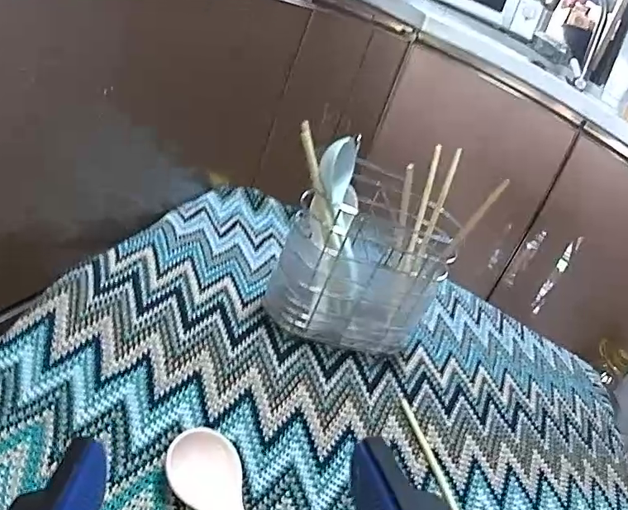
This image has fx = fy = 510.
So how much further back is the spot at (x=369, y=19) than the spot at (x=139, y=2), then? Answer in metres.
0.482 meters
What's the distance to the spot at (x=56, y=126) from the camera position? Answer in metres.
0.347 meters
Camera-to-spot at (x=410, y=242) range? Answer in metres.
0.423 meters
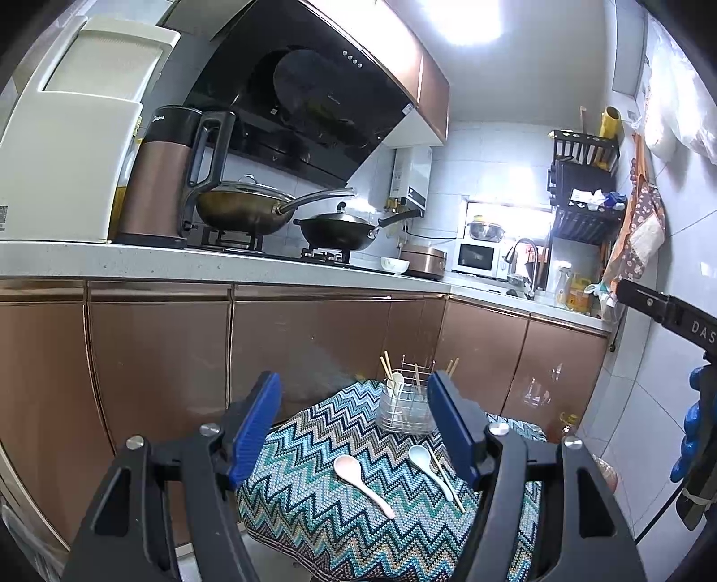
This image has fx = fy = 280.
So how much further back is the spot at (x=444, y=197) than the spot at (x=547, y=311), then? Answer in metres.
0.881 meters
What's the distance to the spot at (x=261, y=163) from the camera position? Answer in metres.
0.997 meters
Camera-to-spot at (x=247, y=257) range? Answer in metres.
0.455 meters
